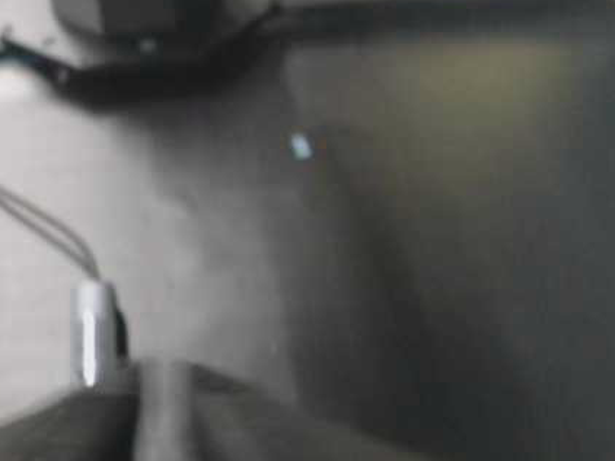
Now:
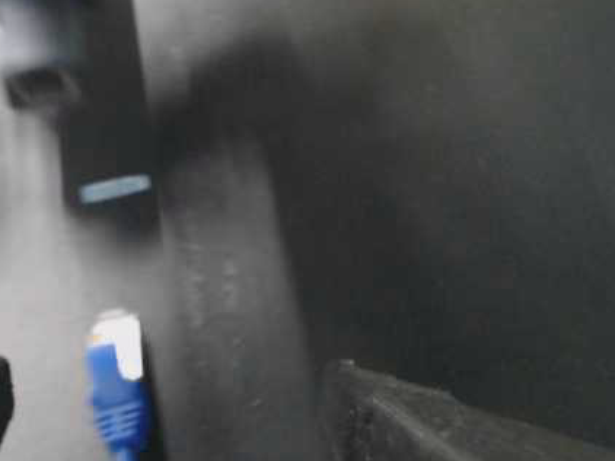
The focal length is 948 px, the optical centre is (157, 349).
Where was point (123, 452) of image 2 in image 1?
out of view
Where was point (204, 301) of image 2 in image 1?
out of view
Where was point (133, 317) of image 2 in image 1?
out of view
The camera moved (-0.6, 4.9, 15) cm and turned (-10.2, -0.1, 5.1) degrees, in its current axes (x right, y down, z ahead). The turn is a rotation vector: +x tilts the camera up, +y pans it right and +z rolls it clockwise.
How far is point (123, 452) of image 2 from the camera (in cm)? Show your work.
Same point in image 1: out of view, so can't triangulate
Depth by eye ≈ 21.0 cm
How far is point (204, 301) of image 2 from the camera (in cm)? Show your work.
Same point in image 1: out of view, so can't triangulate
Depth by eye ≈ 23.9 cm
